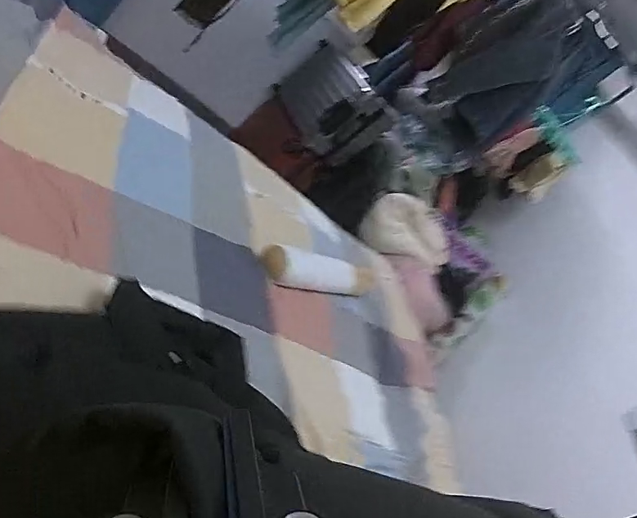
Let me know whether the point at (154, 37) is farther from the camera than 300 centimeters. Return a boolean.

False

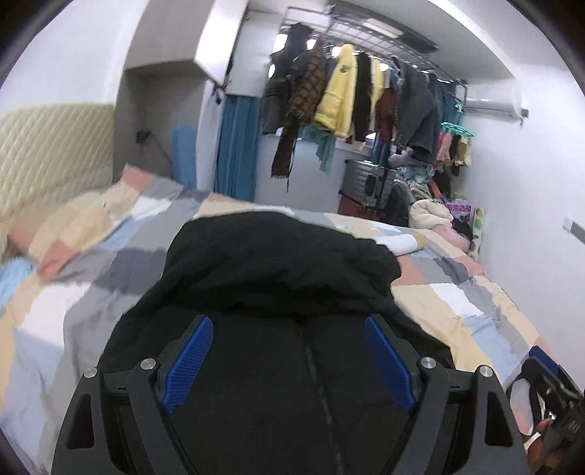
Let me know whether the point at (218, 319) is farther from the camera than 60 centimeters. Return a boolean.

False

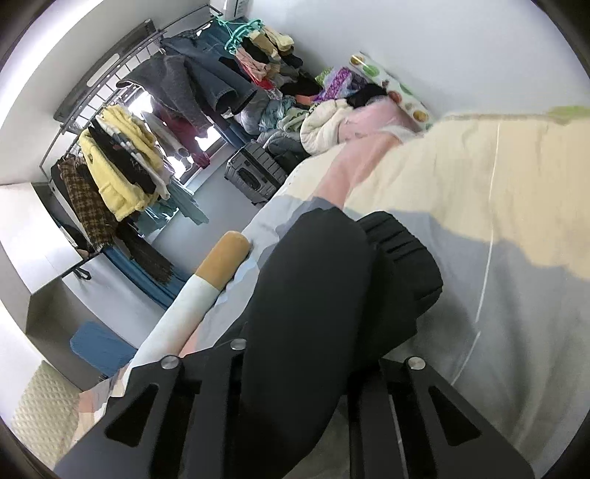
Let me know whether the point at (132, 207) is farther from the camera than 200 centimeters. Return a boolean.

False

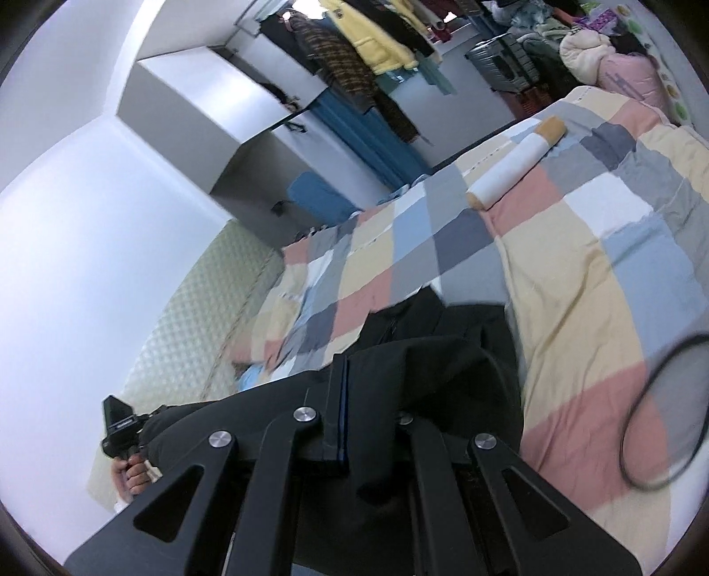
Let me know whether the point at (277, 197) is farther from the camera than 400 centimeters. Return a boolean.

False

